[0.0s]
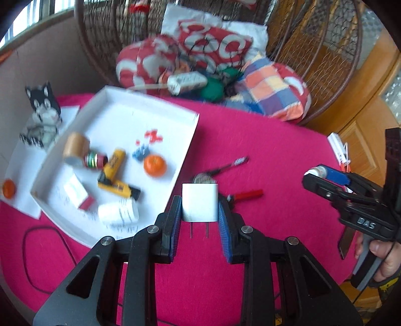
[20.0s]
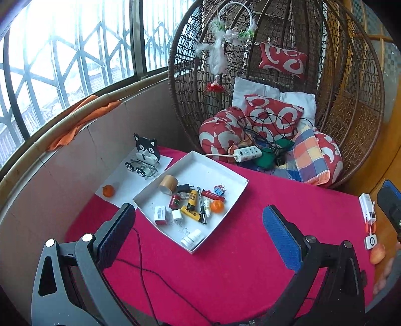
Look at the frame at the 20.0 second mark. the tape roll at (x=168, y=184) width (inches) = 2.0
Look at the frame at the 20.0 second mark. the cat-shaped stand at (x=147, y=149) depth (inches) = 22.8
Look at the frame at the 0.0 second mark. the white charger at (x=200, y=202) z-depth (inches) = 4.1
